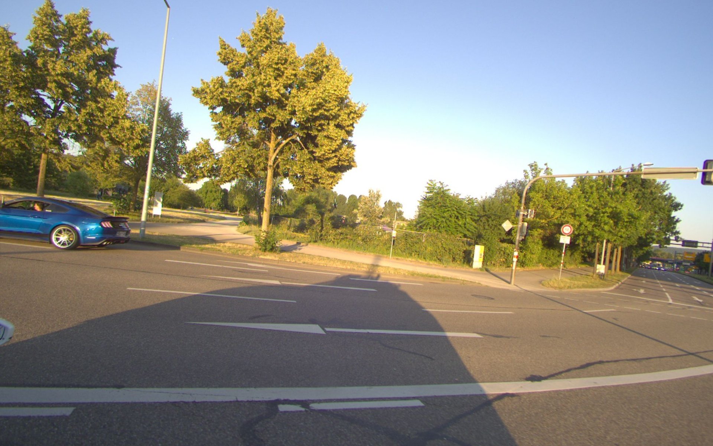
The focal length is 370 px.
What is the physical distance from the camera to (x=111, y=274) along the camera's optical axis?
7767 mm

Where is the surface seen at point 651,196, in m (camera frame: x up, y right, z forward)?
(3.24, 27.29, 34.14)

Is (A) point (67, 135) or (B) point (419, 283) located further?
(A) point (67, 135)

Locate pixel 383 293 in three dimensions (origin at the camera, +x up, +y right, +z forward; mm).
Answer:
(-1654, 731, 10470)

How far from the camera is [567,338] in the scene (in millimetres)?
7684

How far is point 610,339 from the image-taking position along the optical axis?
26.6ft

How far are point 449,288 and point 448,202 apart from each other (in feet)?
49.8

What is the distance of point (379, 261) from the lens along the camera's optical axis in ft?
66.9

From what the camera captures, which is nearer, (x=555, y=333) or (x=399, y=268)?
(x=555, y=333)

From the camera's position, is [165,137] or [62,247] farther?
[165,137]

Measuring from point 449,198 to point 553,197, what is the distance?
7753mm

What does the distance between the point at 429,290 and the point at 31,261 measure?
420 inches

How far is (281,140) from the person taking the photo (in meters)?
17.2

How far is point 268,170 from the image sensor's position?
58.3ft

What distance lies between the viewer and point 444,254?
2645cm

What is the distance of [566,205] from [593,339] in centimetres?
2354

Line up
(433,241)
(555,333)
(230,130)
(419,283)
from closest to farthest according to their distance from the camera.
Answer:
1. (555,333)
2. (419,283)
3. (230,130)
4. (433,241)

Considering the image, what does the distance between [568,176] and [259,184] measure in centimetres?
3404

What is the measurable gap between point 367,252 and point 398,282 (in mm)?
11229

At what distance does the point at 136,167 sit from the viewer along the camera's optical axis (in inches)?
906

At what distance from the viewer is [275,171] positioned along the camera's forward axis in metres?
19.1

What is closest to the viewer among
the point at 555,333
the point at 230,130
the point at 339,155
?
the point at 555,333

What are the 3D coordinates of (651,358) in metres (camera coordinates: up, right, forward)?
(-2.23, 5.43, 6.77)
